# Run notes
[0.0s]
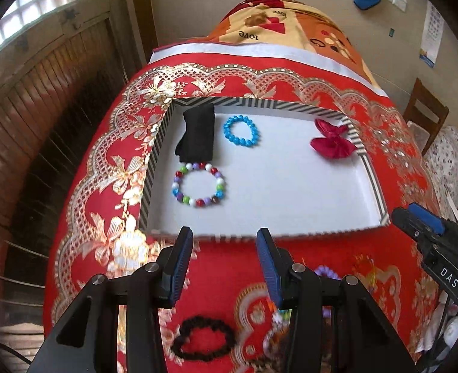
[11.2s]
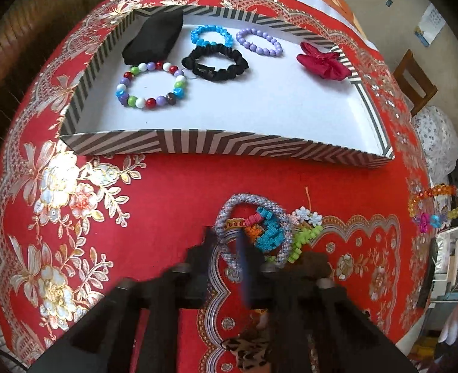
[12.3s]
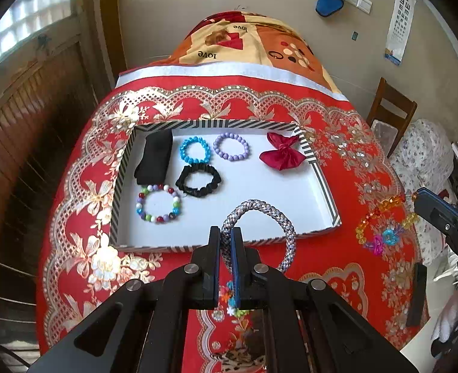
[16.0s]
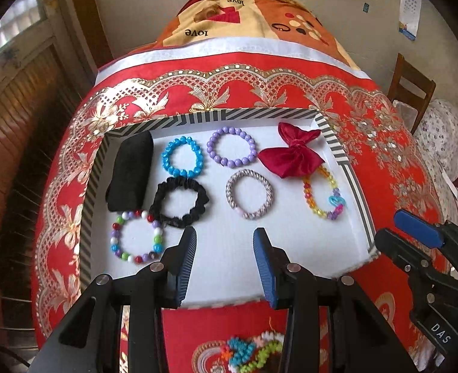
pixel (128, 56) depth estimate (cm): 29
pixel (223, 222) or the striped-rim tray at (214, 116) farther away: striped-rim tray at (214, 116)
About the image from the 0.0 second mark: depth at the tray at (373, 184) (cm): 23
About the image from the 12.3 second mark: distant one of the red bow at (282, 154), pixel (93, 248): red bow at (282, 154)
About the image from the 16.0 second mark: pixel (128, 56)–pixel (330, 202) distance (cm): 47
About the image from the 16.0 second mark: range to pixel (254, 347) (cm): 13
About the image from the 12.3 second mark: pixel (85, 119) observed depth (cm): 47
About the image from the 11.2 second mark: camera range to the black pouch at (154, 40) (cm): 14
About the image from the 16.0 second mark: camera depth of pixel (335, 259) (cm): 18
